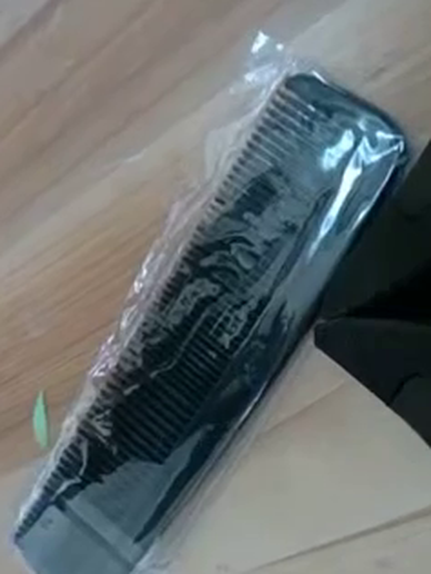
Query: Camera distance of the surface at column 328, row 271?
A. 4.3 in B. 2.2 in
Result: A
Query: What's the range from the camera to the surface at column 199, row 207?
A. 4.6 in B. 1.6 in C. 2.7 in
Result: A
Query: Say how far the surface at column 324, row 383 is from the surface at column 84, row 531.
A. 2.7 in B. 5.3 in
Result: A
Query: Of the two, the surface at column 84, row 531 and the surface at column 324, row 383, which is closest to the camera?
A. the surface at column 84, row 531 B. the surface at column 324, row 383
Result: B
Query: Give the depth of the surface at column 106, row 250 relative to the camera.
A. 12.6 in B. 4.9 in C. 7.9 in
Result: B
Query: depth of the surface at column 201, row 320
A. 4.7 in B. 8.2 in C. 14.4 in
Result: A
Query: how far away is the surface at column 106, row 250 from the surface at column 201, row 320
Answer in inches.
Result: 1.0 in
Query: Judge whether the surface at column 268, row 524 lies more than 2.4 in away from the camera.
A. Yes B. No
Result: A
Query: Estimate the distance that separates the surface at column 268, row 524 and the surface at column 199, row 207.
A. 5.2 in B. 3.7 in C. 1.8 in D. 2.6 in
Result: D
